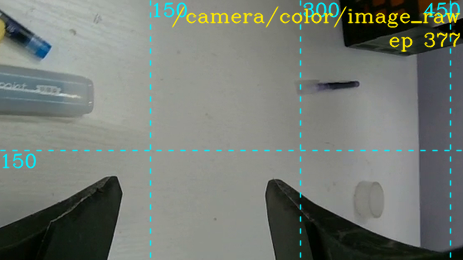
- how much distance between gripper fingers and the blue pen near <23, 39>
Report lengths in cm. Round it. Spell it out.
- Twelve centimetres.
